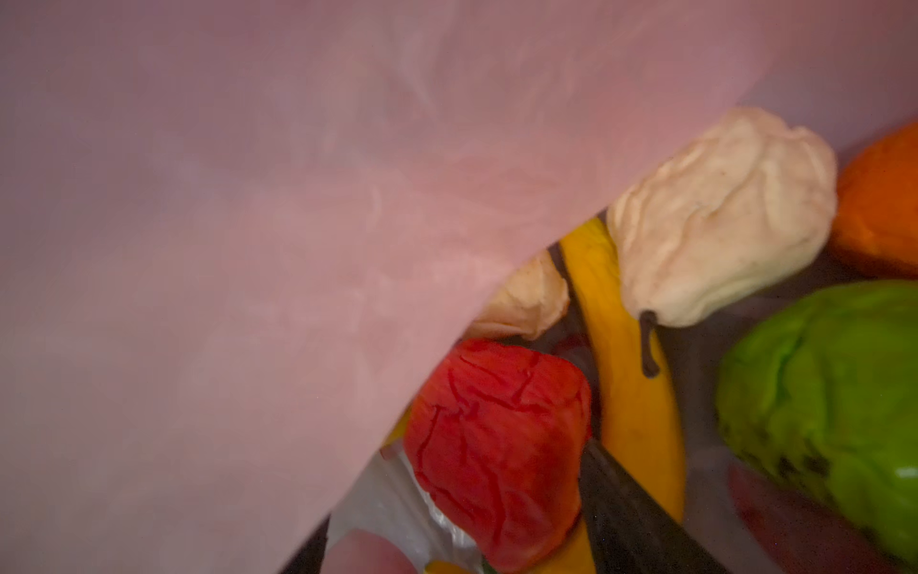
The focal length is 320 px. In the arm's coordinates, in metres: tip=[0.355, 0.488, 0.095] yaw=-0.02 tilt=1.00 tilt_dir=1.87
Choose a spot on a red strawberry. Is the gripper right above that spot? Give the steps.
Red strawberry: at (496, 447)
Going straight down, the gripper lands at: (477, 461)
Gap right in the picture: about 0.007 m
Gap up in the picture: about 0.003 m
Picture right, in the arm's axes = (cos(yaw), sin(yaw)) = (cos(-0.02), sin(-0.02)) = (1.000, -0.020)
Picture up, in the arm's axes = (-sin(yaw), cos(yaw)) = (0.020, 1.000)
Move = gap right * picture right + gap up * picture up = 0.007 * (1.000, -0.020) + 0.003 * (0.020, 1.000) = (0.007, 0.003) m
New position = tip + move = (0.355, 0.488) + (0.007, 0.003) = (0.362, 0.491) m
Length of the move = sqrt(0.007^2 + 0.003^2) = 0.008 m
Lined up (within 0.02 m)? 0.008 < 0.02, so yes
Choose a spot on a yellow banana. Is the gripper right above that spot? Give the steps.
Yellow banana: at (631, 397)
Going straight down, the gripper lands at: (477, 461)
Gap right in the picture: about 0.053 m
Gap up in the picture: about 0.018 m
Picture right, in the arm's axes = (cos(yaw), sin(yaw)) = (cos(-0.02), sin(-0.02)) = (1.000, -0.020)
Picture up, in the arm's axes = (-sin(yaw), cos(yaw)) = (0.020, 1.000)
Move = gap right * picture right + gap up * picture up = 0.053 * (1.000, -0.020) + 0.018 * (0.020, 1.000) = (0.053, 0.017) m
New position = tip + move = (0.355, 0.488) + (0.053, 0.017) = (0.408, 0.505) m
Length of the move = sqrt(0.053^2 + 0.017^2) = 0.056 m
Lined up (within 0.02 m)? 0.056 >= 0.02, so no
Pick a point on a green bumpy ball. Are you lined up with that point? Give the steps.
Green bumpy ball: at (825, 388)
Going straight down, the gripper lands at: (477, 461)
Gap right in the picture: about 0.094 m
Gap up in the picture: about 0.015 m
Picture right, in the arm's axes = (cos(yaw), sin(yaw)) = (cos(-0.02), sin(-0.02)) = (1.000, -0.020)
Picture up, in the arm's axes = (-sin(yaw), cos(yaw)) = (0.020, 1.000)
Move = gap right * picture right + gap up * picture up = 0.094 * (1.000, -0.020) + 0.015 * (0.020, 1.000) = (0.094, 0.013) m
New position = tip + move = (0.355, 0.488) + (0.094, 0.013) = (0.449, 0.501) m
Length of the move = sqrt(0.094^2 + 0.013^2) = 0.095 m
Lined up (within 0.02 m)? 0.095 >= 0.02, so no
